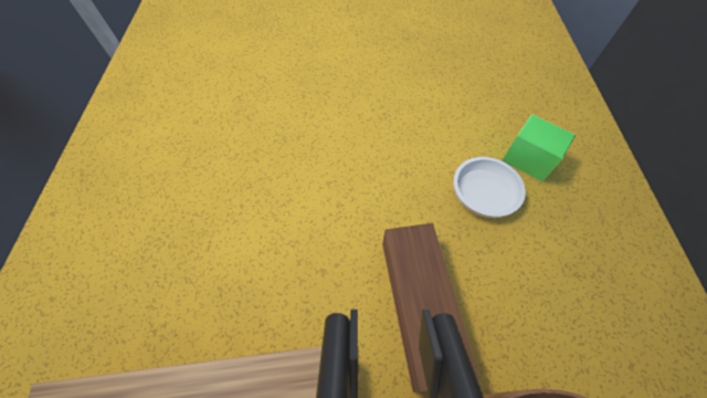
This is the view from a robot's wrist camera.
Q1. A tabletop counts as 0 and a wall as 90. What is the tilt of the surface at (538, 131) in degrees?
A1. about 0 degrees

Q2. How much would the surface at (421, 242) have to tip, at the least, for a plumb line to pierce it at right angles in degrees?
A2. about 0 degrees

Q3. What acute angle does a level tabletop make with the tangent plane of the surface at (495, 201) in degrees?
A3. about 0 degrees

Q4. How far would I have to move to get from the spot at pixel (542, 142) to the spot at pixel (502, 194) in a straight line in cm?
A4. about 4.9 centimeters

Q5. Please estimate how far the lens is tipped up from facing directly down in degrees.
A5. about 30 degrees

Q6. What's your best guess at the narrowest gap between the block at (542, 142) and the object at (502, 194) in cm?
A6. about 1.1 centimeters

